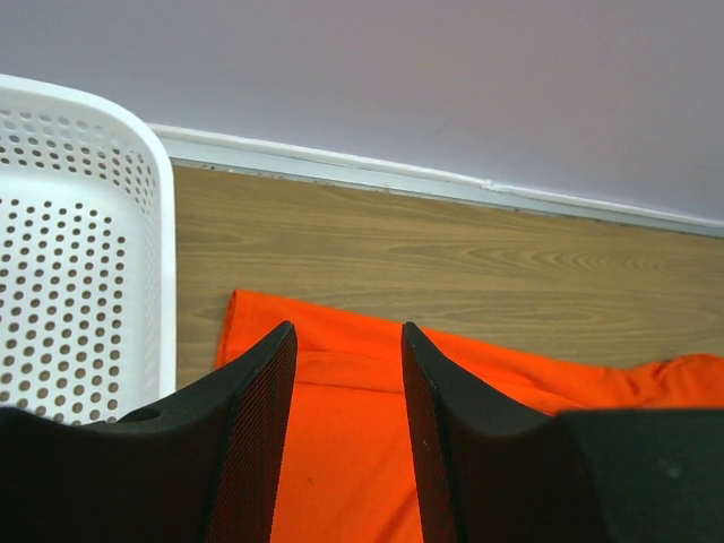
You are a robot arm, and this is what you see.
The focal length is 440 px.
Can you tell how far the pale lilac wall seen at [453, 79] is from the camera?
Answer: 415 mm.
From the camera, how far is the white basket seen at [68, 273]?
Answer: 336 mm.
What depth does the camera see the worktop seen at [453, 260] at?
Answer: 487 mm.
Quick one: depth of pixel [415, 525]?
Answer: 360 mm.
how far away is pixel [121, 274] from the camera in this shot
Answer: 348 mm.
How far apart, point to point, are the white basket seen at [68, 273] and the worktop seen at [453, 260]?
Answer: 358 mm.
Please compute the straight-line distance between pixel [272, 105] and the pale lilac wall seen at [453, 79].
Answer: 174 mm.
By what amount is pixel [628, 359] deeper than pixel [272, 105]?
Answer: 104 mm.
